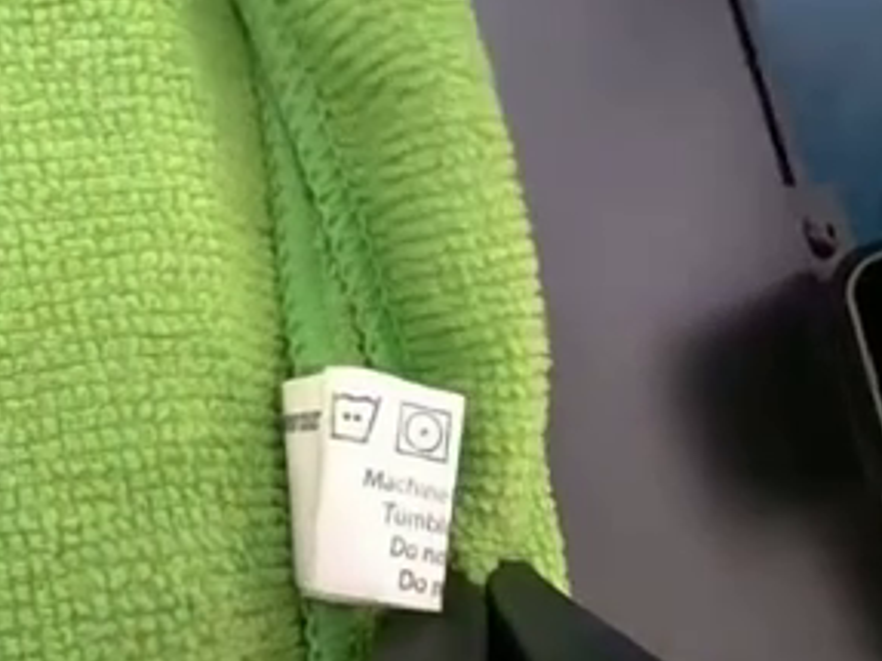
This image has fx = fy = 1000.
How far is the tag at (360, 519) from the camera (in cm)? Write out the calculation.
Actual span ≈ 2.3 cm
Endpoints: (352, 605), (376, 369)
Apparent span = √((376 - 352)² + (605 - 369)²) = 237 px
Distance from the camera = focal length × actual span / apparent span = 1000 × 2.3 / 237 = 9.7 cm
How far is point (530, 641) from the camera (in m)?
0.09
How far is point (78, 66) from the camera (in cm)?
10.4
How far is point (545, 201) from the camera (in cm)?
12.4
